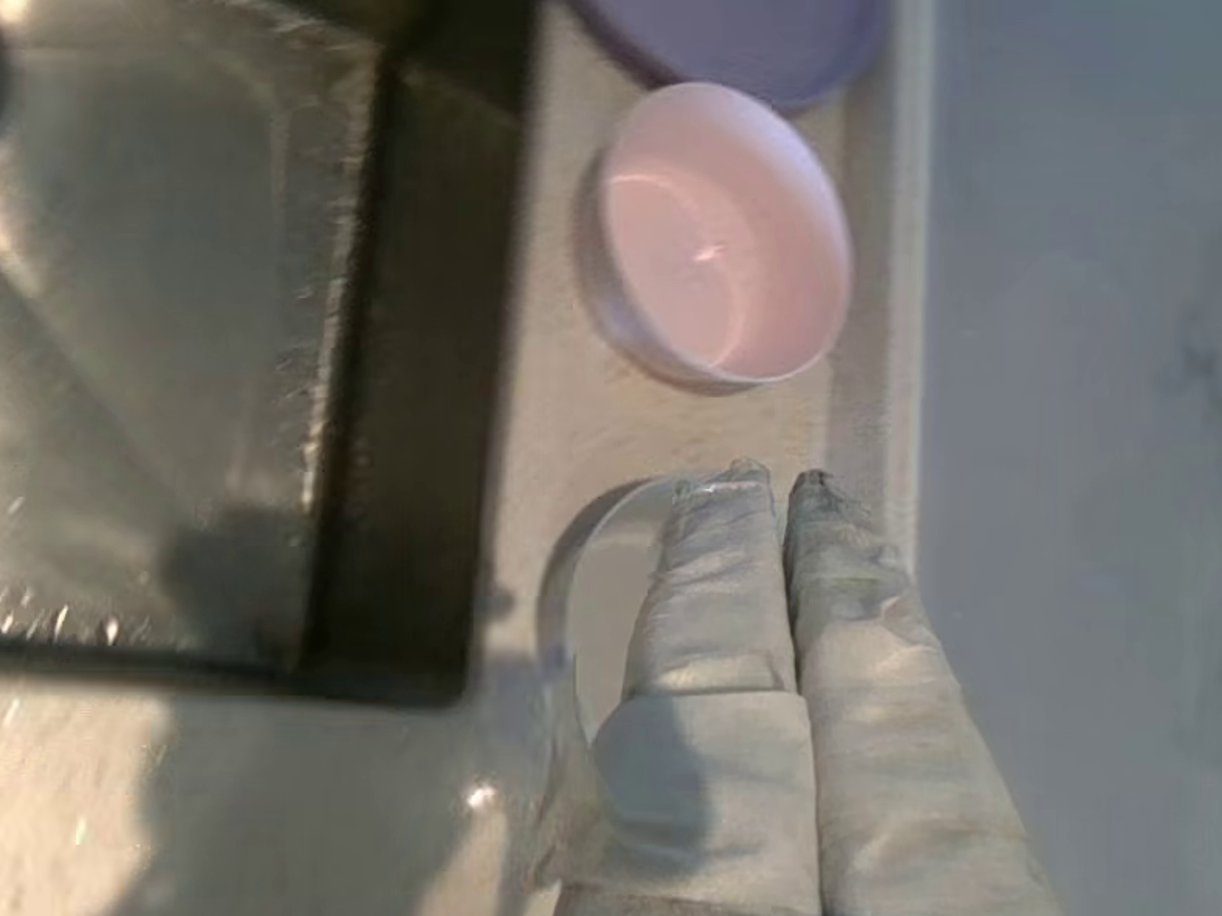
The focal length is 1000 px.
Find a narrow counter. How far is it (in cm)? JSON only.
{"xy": [550, 404], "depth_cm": 41.2}
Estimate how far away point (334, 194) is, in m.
0.594
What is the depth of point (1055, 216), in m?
0.451
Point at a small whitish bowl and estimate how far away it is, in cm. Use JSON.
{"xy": [601, 606], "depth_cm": 40.3}
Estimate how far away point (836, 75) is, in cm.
46.6
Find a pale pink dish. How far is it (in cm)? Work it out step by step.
Location: (724, 233)
Edge pixels: (686, 84), (762, 382)
Size in the image = sqrt((762 - 686)**2 + (382 - 84)**2) = 308 px
Physical size ~ 12.7 cm
Depth = focal length * physical size / size in the image = 1000 * 12.7 / 308 = 41.2 cm
